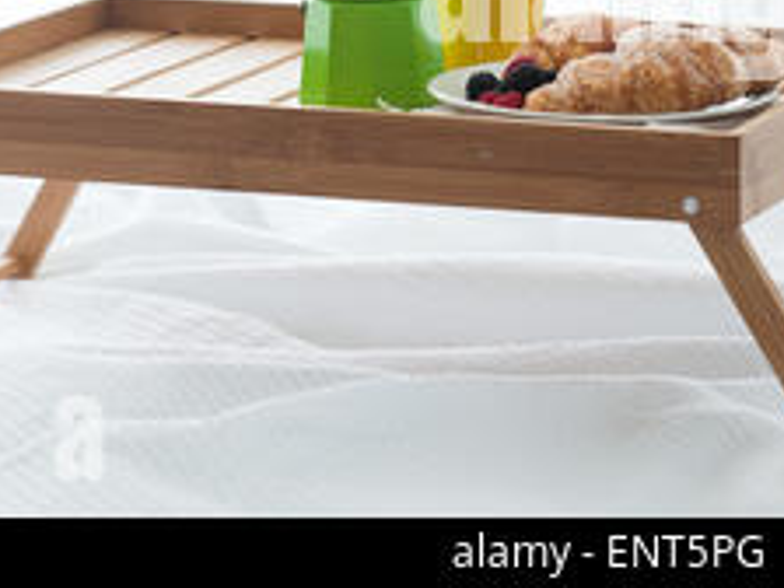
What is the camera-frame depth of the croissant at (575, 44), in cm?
211.7
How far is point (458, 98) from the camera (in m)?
2.036
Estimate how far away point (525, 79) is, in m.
2.071
